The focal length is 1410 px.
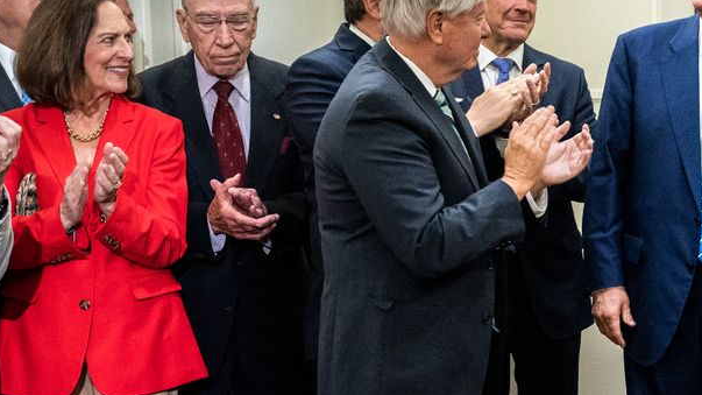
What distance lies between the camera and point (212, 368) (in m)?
3.41

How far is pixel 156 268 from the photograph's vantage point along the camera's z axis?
317 centimetres

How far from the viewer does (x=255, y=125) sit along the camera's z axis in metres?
3.58

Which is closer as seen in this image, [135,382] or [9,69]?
[135,382]

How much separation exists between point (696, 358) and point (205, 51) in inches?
56.0

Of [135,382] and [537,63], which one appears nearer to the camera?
[135,382]

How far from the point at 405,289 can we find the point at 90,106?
1.00 metres

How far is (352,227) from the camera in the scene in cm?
263

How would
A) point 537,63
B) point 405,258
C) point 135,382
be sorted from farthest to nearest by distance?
point 537,63 → point 135,382 → point 405,258

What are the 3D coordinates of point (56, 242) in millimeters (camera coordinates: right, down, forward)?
(-618, 97, 3056)

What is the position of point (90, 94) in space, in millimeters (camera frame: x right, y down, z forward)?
(-570, -224, 3191)

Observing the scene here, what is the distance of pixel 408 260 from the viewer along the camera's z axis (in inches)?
98.5

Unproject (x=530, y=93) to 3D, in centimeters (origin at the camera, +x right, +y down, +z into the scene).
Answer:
(39, -23, 308)

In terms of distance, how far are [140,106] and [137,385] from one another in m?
0.65

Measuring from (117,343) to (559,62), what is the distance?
141 centimetres

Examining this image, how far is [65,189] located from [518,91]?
97 centimetres

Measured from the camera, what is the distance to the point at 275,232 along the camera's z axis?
3469mm

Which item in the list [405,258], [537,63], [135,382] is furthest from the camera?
[537,63]

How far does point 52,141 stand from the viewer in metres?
3.19

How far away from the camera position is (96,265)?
3.13m

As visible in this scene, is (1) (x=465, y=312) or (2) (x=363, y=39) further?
(2) (x=363, y=39)

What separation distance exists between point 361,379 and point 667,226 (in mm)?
972

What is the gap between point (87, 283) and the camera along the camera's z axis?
312 cm
